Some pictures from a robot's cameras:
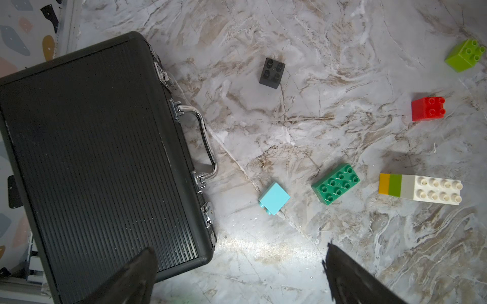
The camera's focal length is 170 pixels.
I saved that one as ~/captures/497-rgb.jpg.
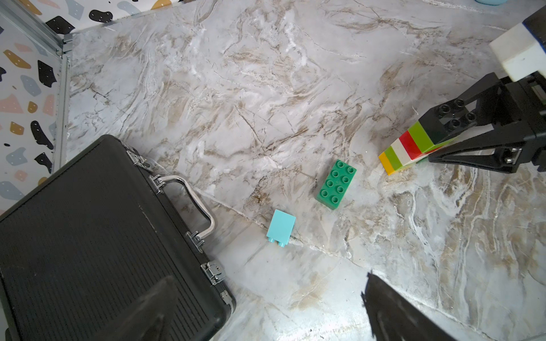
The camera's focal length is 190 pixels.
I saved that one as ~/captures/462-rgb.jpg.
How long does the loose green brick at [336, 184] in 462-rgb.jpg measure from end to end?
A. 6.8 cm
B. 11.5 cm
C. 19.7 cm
A
